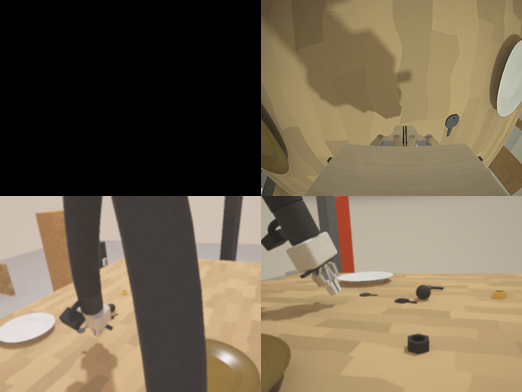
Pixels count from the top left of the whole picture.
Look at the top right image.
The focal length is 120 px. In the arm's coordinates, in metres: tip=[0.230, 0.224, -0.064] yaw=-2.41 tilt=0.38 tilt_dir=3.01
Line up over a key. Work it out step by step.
Key: at (451, 122)
Going straight down, the gripper lands at: (399, 118)
Gap right in the image: about 0.087 m
Gap up in the image: about -0.026 m
Image right, in the arm's axes = (cos(yaw), sin(yaw)) = (cos(-2.41), sin(-2.41)) = (-0.744, -0.668)
Image up, in the arm's axes = (-sin(yaw), cos(yaw)) = (0.668, -0.744)
Move = gap right * image right + gap up * image up = 0.087 * (-0.744, -0.668) + (-0.026) * (0.668, -0.744) = (-0.082, -0.039) m
New position = tip + move = (0.230, 0.224) + (-0.082, -0.039) = (0.148, 0.185) m
Length of the move = sqrt((-0.082)^2 + (-0.039)^2) = 0.091 m
Lined up before the move (within 0.02 m)? 0.091 >= 0.02, so no
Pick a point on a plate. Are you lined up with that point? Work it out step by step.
Plate: at (515, 78)
Going straight down, the gripper lands at: (399, 118)
Gap right in the image: about 0.265 m
Gap up in the image: about 0.047 m
Image right, in the arm's axes = (cos(yaw), sin(yaw)) = (cos(-2.41), sin(-2.41)) = (-0.744, -0.668)
Image up, in the arm's axes = (-sin(yaw), cos(yaw)) = (0.668, -0.744)
Move = gap right * image right + gap up * image up = 0.265 * (-0.744, -0.668) + 0.047 * (0.668, -0.744) = (-0.166, -0.212) m
New position = tip + move = (0.230, 0.224) + (-0.166, -0.212) = (0.064, 0.012) m
Length of the move = sqrt((-0.166)^2 + (-0.212)^2) = 0.269 m
Lined up (within 0.02 m)? 0.269 >= 0.02, so no
